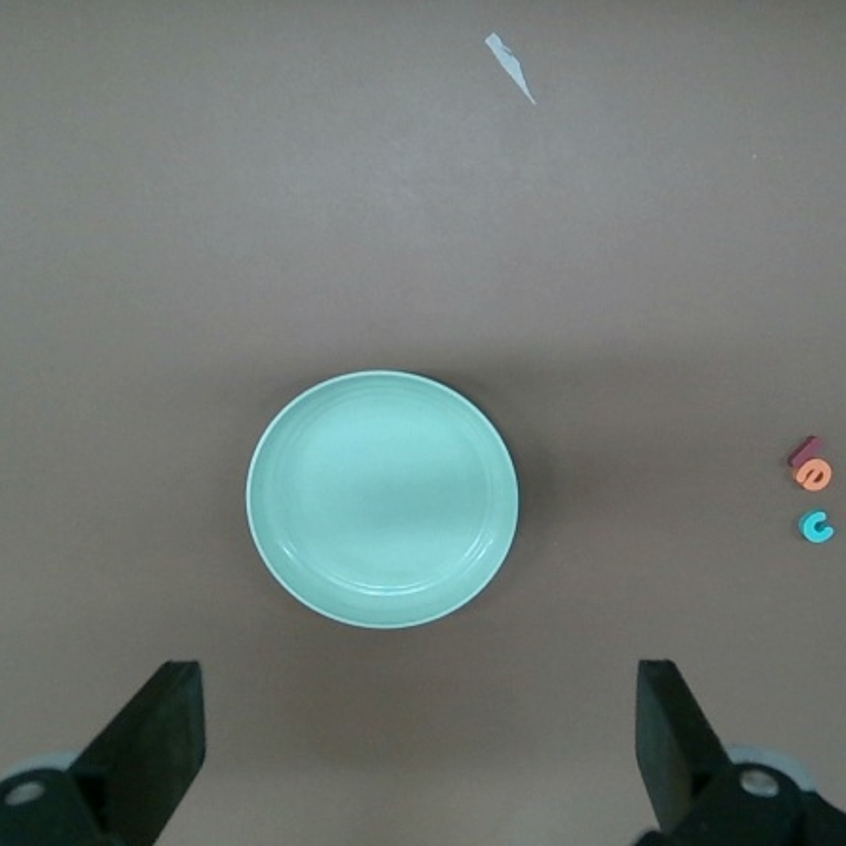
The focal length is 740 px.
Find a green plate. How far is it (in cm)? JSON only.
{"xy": [380, 477], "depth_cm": 55.1}
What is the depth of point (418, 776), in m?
0.605
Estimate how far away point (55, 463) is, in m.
0.547
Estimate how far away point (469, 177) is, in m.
0.516
